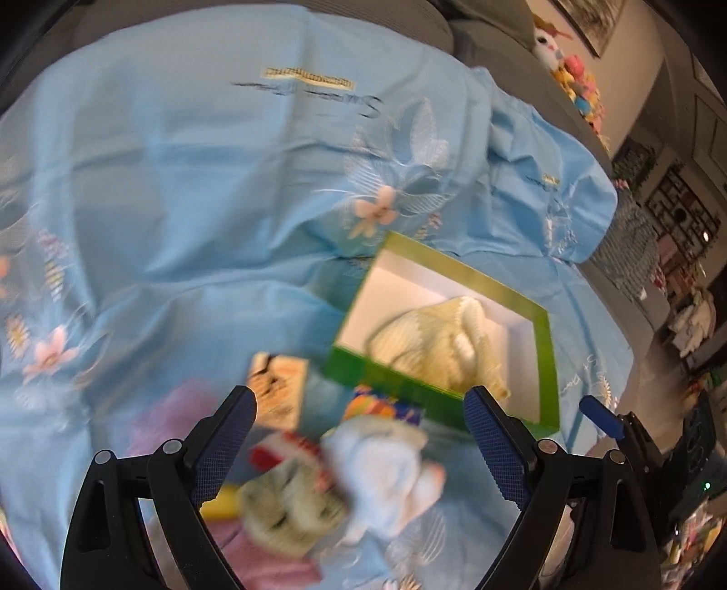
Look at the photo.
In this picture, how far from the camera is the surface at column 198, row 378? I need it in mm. 251 millimetres.
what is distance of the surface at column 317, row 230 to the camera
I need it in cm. 32.8 centimetres.
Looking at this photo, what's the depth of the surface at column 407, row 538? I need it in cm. 19.7 centimetres.
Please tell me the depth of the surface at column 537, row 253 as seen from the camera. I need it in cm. 63.2 centimetres.
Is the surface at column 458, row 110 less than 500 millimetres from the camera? Yes.
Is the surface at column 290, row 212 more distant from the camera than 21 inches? No.
